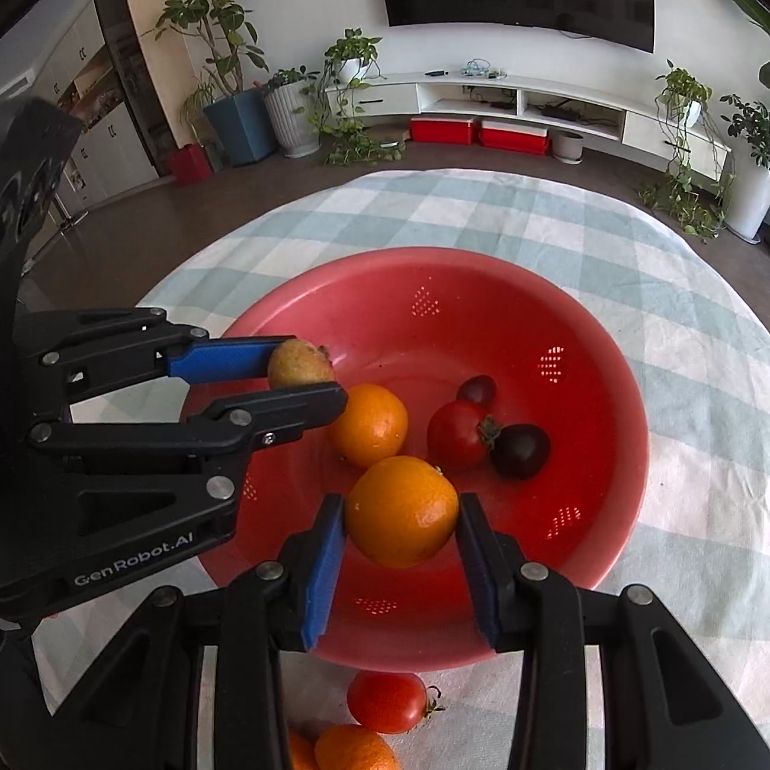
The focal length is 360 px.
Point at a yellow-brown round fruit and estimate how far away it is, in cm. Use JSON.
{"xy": [298, 363], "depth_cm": 13.5}
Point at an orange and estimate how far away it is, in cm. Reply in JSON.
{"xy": [401, 510], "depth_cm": 10.3}
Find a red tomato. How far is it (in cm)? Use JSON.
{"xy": [457, 435], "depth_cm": 15.9}
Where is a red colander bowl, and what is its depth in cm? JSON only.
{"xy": [611, 379], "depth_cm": 13.2}
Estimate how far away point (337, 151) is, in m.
1.546
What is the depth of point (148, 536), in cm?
5.9
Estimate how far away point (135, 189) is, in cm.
234.1
